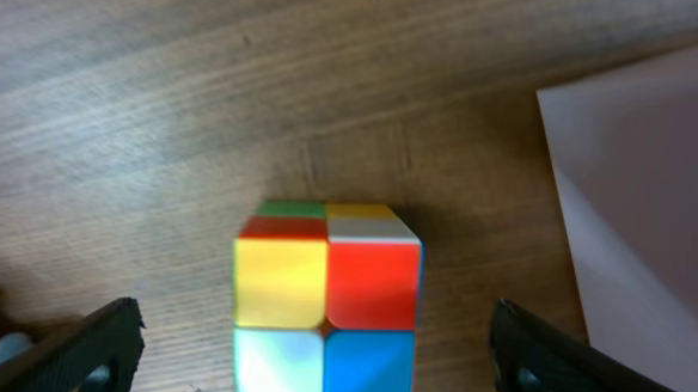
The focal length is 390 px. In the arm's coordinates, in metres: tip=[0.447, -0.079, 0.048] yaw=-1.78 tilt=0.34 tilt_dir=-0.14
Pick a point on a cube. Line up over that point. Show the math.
Cube: pixel (328, 281)
Where the gripper would land: (314, 300)
Offset right in the picture ≈ 0.004 m
Offset up in the picture ≈ 0.005 m
Picture right, in the arm's axes = (cos(yaw), sin(yaw)) = (cos(-1.78), sin(-1.78)) = (-0.208, -0.978)
Picture up, in the arm's axes = (-sin(yaw), cos(yaw)) = (0.978, -0.208)
Move = offset right × picture right + offset up × picture up = 0.004 × (-0.208, -0.978) + 0.005 × (0.978, -0.208) = (0.004, -0.005) m
Goal = tip + move = (0.447, -0.079) + (0.004, -0.005) = (0.451, -0.084) m
Distance to move = √(0.004² + (-0.005)²) = 0.006 m
Lined up before moving (within 0.02 m)? 0.006 < 0.02, so yes
